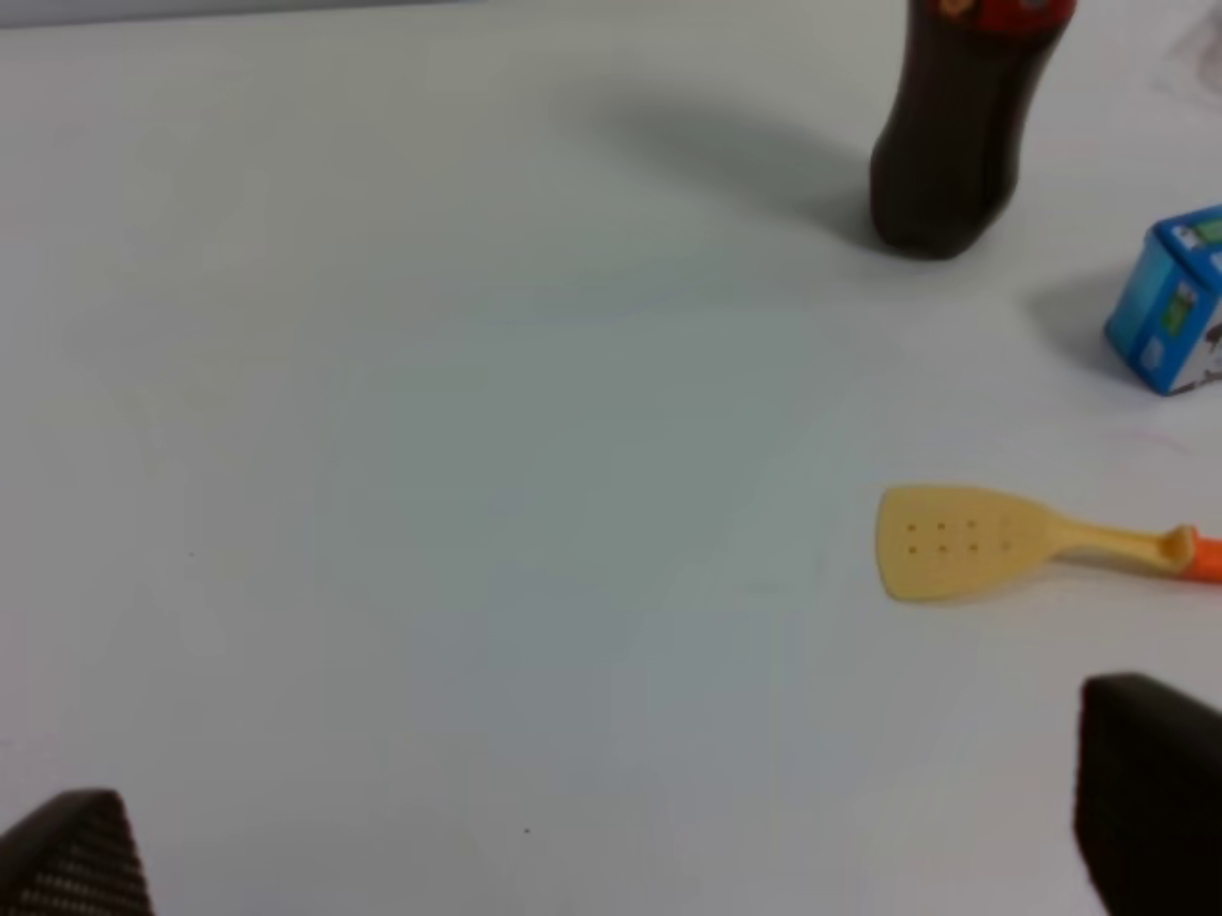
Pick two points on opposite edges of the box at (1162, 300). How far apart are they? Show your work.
Actual span ≈ 7.1 cm
Edge pixels: (1162, 220), (1162, 394)
Apparent span = 394 − 220 = 174 px
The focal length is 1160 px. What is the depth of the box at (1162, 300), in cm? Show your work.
Distance = focal length × actual span ÷ apparent span = 1160 × 7.1 ÷ 174 = 47.3 cm
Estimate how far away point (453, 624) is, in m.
0.417
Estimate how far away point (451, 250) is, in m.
0.543
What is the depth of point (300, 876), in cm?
36.1
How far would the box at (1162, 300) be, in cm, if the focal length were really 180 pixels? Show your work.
Distance = focal length × actual span ÷ apparent span = 180 × 7.1 ÷ 174 = 7.3 cm
